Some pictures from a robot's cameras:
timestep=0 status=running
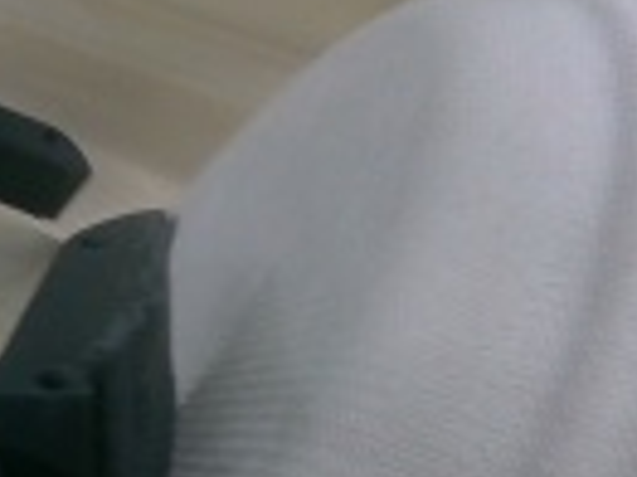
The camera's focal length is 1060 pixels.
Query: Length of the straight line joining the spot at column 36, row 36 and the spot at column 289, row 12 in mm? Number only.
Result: 78
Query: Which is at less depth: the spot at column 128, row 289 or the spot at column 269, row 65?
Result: spot at column 128, row 289
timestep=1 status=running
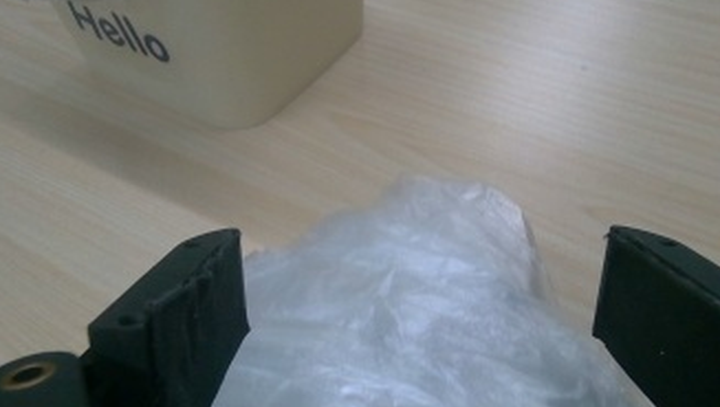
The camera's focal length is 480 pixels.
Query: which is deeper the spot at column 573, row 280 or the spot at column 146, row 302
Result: spot at column 573, row 280
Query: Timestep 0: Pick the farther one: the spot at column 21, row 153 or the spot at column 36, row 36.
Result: spot at column 36, row 36
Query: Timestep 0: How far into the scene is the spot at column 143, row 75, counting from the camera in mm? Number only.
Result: 280
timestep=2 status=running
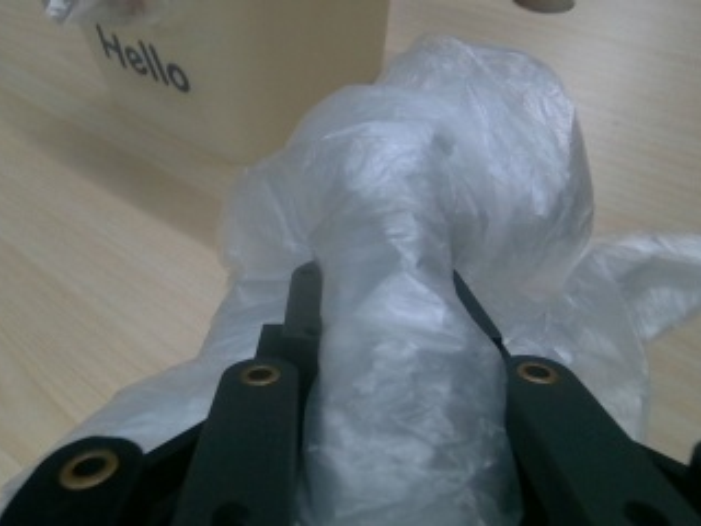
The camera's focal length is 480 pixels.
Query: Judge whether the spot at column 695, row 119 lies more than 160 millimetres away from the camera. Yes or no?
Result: Yes.
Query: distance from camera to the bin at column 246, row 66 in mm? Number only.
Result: 215
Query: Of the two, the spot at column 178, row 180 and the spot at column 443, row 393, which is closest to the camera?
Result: spot at column 443, row 393
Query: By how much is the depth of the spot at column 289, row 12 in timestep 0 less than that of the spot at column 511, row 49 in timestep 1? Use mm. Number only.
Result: 47
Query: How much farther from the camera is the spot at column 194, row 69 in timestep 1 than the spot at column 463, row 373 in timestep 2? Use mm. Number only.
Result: 169
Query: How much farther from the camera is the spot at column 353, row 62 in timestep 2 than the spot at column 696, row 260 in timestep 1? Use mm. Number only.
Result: 200
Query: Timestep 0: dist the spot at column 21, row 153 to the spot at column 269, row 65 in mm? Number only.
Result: 80
